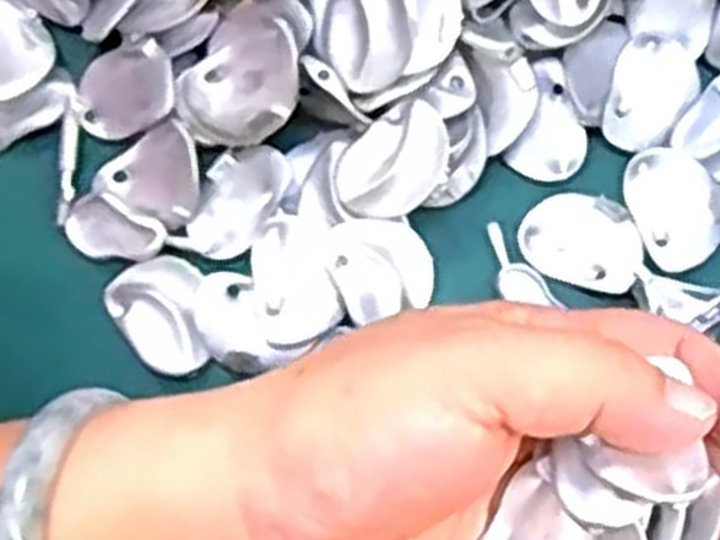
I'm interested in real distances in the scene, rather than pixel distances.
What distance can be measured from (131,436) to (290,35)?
0.404 ft

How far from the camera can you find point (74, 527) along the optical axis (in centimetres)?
23.6

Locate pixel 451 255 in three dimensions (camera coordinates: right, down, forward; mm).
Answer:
(26, -4, 316)

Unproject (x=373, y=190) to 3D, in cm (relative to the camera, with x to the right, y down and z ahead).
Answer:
(0.5, -2.1, 30.7)

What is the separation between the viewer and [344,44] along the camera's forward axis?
1.010 ft

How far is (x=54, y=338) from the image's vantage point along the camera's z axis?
327mm

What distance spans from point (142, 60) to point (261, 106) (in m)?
0.039

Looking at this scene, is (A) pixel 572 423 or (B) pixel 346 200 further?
(B) pixel 346 200

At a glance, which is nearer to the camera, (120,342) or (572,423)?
(572,423)

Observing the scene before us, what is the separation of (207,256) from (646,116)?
13.0 centimetres

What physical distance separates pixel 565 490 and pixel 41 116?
191mm

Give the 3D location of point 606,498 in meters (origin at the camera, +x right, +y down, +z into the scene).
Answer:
(0.052, 0.049, 0.232)

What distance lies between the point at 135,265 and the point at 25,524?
105mm

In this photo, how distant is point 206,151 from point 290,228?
0.111ft

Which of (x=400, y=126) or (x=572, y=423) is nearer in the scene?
(x=572, y=423)

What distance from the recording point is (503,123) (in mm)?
316

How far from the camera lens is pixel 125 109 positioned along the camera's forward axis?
13.15 inches

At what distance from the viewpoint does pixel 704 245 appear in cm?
30.6

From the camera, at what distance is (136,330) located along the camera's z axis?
32.2cm

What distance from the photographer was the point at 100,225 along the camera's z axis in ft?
1.085

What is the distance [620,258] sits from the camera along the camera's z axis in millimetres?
307
